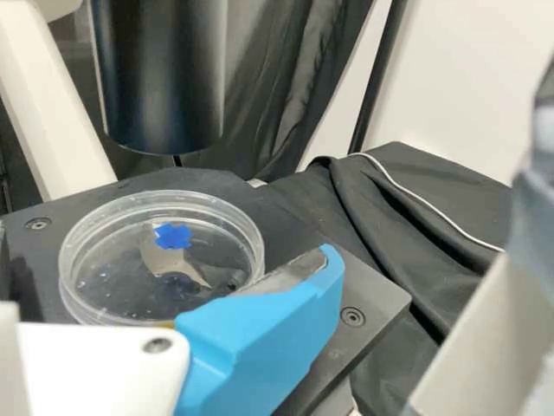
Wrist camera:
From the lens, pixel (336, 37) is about 113 cm away.
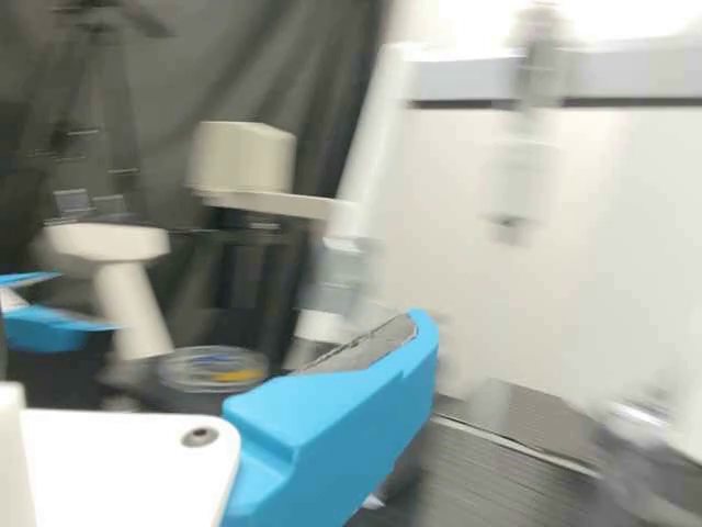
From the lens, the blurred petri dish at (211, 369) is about 54 cm away.
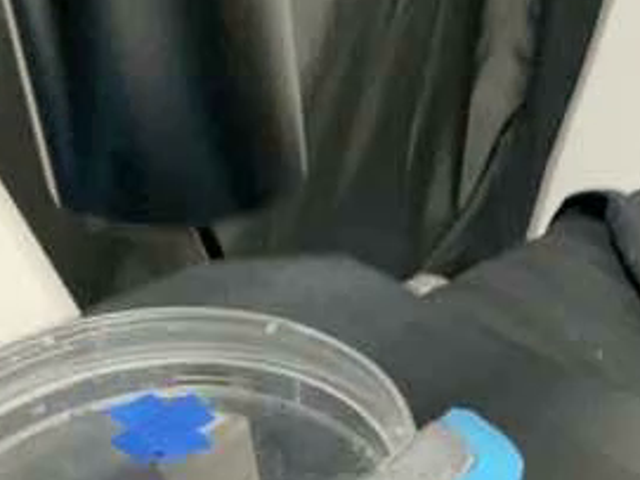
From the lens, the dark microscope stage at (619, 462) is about 23 cm away.
